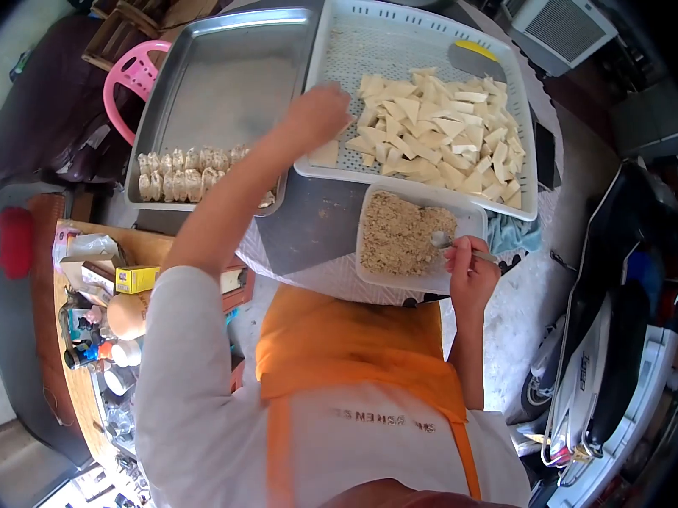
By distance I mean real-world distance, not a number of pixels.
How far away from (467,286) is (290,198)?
0.311 m

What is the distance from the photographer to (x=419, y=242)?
0.430m

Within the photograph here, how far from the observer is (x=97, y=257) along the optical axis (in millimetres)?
422

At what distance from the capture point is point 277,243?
0.437 m

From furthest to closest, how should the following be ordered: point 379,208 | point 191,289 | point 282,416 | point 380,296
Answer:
point 380,296
point 379,208
point 191,289
point 282,416

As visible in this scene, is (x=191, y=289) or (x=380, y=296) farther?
(x=380, y=296)

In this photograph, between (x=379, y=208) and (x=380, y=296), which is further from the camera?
(x=380, y=296)

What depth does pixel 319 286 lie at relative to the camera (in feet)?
1.452

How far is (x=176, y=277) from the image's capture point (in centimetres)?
22.4

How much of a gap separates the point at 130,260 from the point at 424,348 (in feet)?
2.274

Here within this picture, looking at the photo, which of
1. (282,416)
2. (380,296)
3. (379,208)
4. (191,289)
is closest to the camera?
(282,416)

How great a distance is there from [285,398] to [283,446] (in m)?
0.055

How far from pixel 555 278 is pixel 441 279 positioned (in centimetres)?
124.6

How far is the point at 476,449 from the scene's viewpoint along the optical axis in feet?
0.594

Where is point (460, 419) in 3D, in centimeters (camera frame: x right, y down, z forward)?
(13.7, 17.8, 21.9)

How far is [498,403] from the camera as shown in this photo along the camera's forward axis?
1.136m

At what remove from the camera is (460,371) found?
33.4cm

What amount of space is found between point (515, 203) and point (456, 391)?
385mm

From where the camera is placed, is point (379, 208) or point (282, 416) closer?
point (282, 416)

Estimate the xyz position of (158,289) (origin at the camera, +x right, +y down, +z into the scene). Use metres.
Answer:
(-0.183, 0.035, 0.217)

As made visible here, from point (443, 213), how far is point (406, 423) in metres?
0.327

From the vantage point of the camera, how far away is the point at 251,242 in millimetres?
434

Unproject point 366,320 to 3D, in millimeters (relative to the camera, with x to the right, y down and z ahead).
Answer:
(50, 116, 447)
